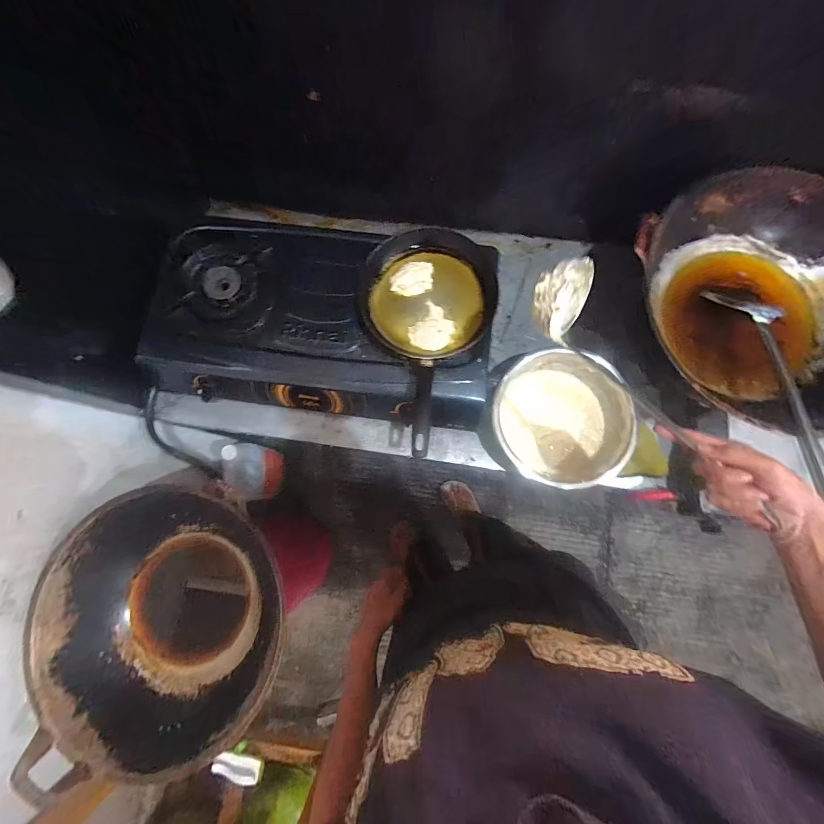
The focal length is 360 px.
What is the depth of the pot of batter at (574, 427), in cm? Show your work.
Edge pixels: (491, 420), (638, 420)
Actual size ≈ 30.6 cm
Size in pixels = 638 - 491 = 147 px
Distance from the camera = focal length * actual size / size in pixels = 360 * 30.6 / 147 = 74.9 cm
